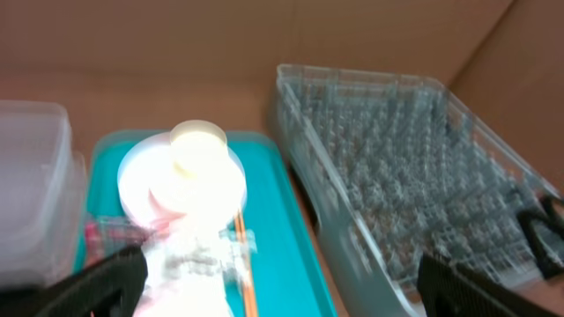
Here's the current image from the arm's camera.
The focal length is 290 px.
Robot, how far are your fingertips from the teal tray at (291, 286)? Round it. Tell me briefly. Estimated at 33cm.
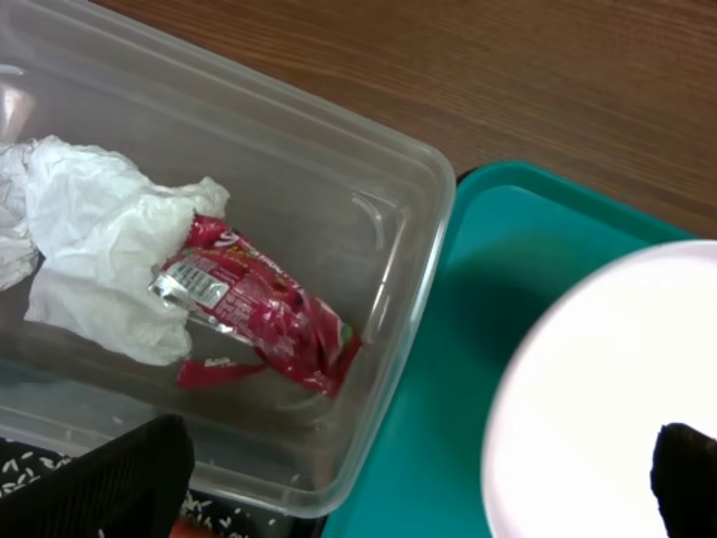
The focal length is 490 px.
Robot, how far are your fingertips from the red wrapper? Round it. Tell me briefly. Estimated at 19cm.
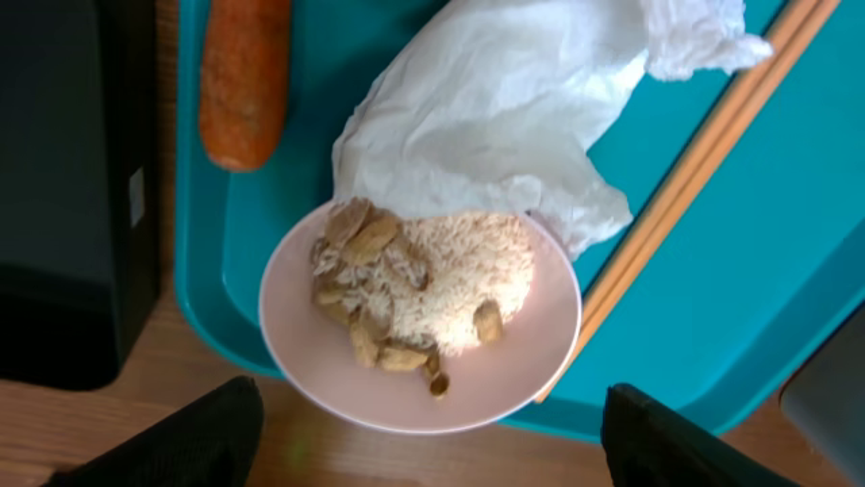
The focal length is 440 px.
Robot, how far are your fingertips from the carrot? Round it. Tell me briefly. Estimated at 12cm.
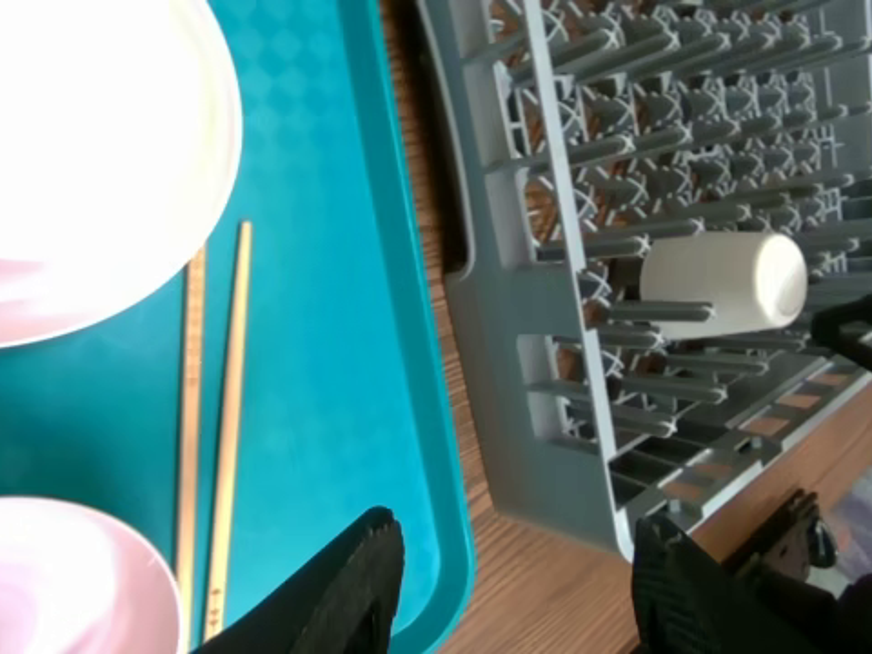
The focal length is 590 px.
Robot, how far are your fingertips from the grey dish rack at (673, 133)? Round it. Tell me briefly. Estimated at 29cm.
